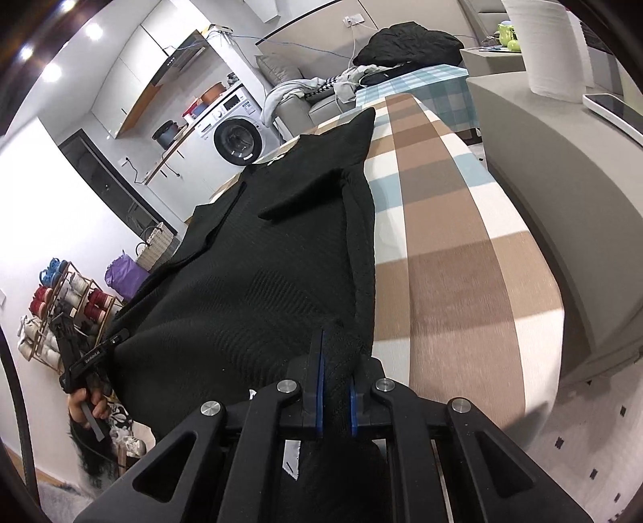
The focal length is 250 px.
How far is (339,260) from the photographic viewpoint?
211 mm

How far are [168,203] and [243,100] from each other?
168.2 cm

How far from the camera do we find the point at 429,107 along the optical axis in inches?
34.99

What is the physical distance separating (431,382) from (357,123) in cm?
46.0

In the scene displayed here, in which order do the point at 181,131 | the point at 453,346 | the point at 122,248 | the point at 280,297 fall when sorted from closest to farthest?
the point at 453,346, the point at 280,297, the point at 122,248, the point at 181,131

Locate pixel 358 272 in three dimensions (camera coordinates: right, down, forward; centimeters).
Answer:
(2.1, -0.4, 18.7)

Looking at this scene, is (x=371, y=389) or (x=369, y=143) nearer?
(x=371, y=389)

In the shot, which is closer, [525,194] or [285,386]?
[285,386]

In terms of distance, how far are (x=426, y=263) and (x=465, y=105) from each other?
3.884ft

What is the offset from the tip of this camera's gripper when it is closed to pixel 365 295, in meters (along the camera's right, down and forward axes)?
(0.024, -0.024, 0.045)

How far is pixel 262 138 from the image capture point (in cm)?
198.7

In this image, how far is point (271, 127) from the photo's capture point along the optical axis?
1876 mm

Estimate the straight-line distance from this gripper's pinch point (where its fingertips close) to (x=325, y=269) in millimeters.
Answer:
92

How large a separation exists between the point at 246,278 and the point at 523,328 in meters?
0.24

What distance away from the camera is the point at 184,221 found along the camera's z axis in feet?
9.18

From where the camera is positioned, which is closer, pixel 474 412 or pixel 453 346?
pixel 474 412

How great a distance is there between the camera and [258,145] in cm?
196.0

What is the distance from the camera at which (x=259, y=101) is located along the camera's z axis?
1729 millimetres

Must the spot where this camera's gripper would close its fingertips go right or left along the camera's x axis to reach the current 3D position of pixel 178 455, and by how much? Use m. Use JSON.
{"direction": "left", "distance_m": 0.047}

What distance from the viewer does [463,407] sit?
0.211ft

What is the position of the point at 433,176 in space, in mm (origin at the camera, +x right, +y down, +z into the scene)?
(111, -108, 233)

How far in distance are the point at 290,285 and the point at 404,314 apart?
0.10 metres

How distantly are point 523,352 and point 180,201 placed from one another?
329.9 cm

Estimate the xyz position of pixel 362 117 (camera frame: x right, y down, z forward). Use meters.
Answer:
(0.065, -0.325, 0.420)

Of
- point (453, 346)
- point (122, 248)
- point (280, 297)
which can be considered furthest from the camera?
point (122, 248)

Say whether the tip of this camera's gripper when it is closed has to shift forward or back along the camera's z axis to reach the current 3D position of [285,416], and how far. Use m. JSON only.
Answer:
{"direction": "back", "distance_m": 0.061}

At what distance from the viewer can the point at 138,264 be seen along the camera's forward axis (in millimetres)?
1440
